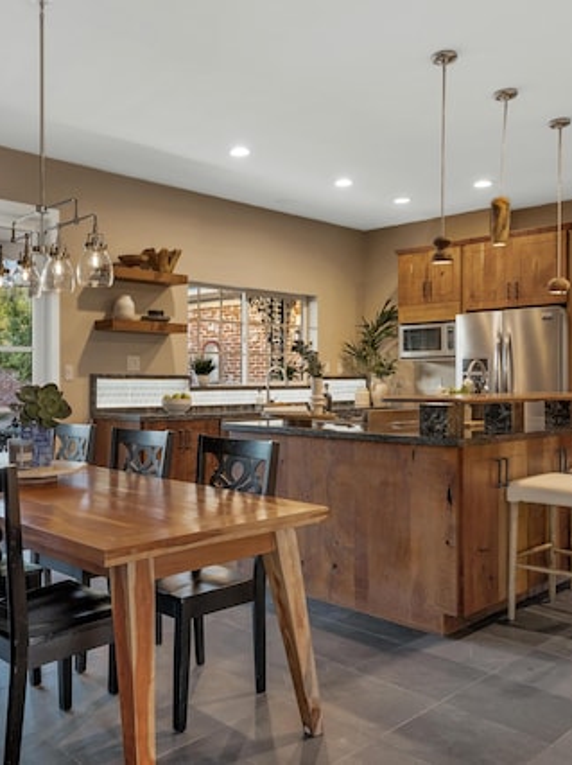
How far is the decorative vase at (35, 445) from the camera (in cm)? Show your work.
Edge pixels: (35, 423), (35, 466)
True size: about 17.7 cm
Size in pixels = 466 - 423 = 43 px
Focal length: about 730 px
Distance from the camera = focal length * true size / size in pixels = 730 * 17.7 / 43 = 300.5 cm
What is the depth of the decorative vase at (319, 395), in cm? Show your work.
Edge pixels: (316, 376), (319, 414)
True size: about 21.4 cm
Size in pixels = sqrt((319 - 316)^2 + (414 - 376)^2) = 38 px
Distance from the camera = focal length * true size / size in pixels = 730 * 21.4 / 38 = 411.1 cm
